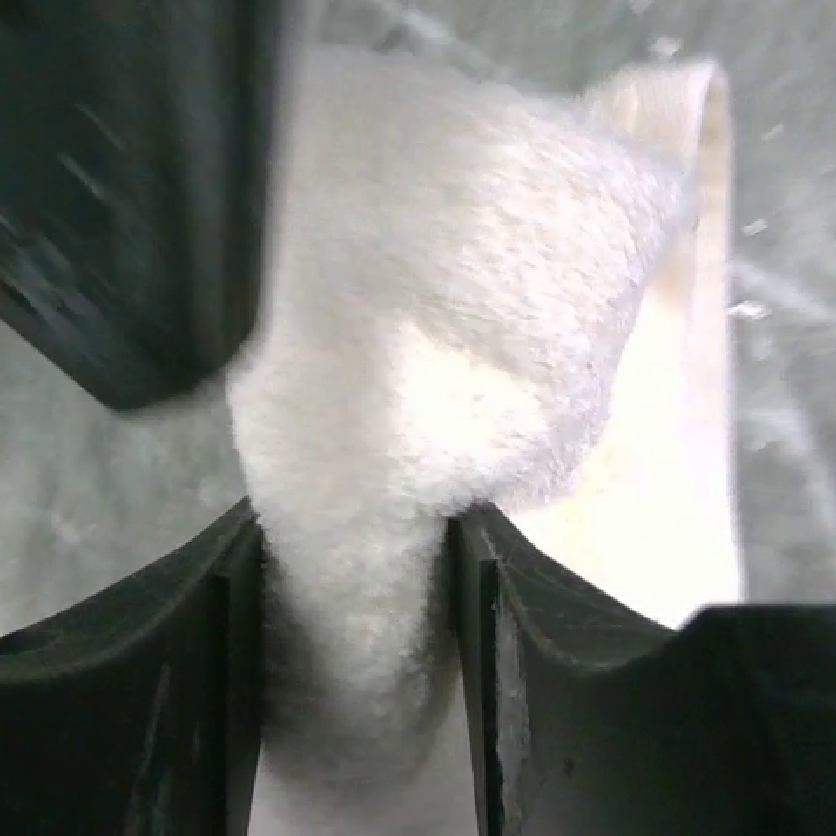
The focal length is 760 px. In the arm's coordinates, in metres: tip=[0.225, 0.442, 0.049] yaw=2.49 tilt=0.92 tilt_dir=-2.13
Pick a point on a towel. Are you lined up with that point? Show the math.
Towel: pixel (453, 378)
Where the gripper would land if lowered vertically: (369, 509)
Error right in the image ≈ 0.018 m
Error up in the image ≈ 0.024 m
Image right, in the arm's axes = (cos(yaw), sin(yaw)) = (cos(2.49), sin(2.49)) = (-0.795, 0.606)
Image up, in the arm's axes = (-sin(yaw), cos(yaw)) = (-0.606, -0.795)
Move = error right · image right + error up · image up = 0.018 · (-0.795, 0.606) + 0.024 · (-0.606, -0.795) = (-0.029, -0.008) m
New position = tip + move = (0.225, 0.442) + (-0.029, -0.008) = (0.196, 0.434) m
Distance to move = √((-0.029)² + (-0.008)²) = 0.030 m
Lined up (within 0.02 m)? 0.030 ≥ 0.02, so no
